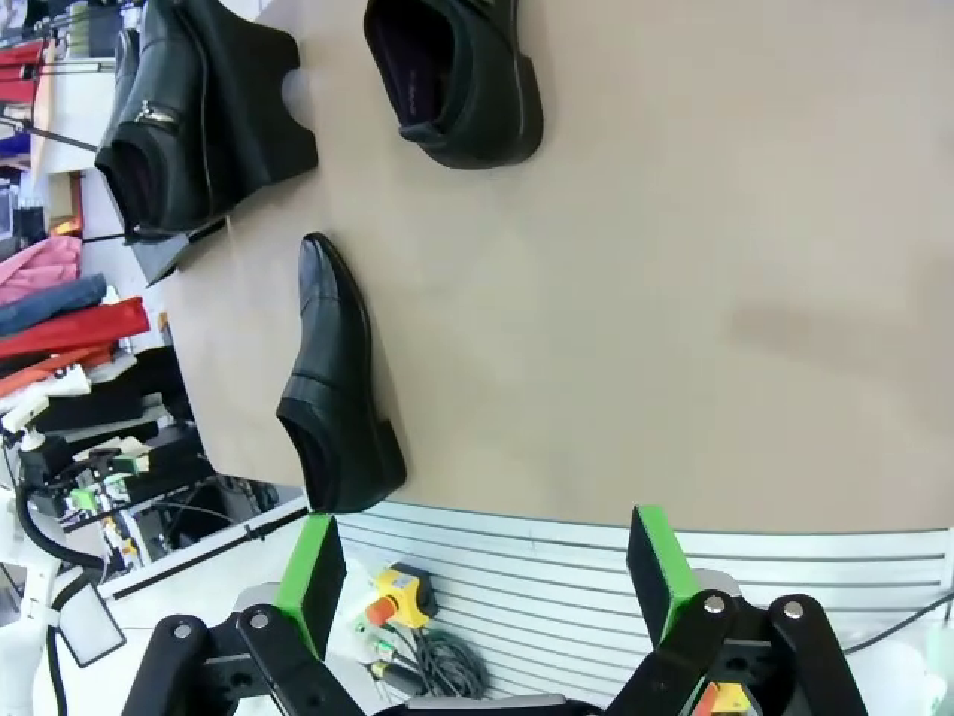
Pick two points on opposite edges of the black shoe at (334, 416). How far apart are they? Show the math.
Real span: about 24.3 cm
Opposite edges: (298, 269), (358, 510)
Span in pixels = sqrt((358 - 298)^2 + (510 - 269)^2) = 248 px
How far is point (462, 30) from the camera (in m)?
0.282
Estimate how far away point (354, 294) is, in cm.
50.1
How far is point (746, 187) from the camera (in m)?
0.280
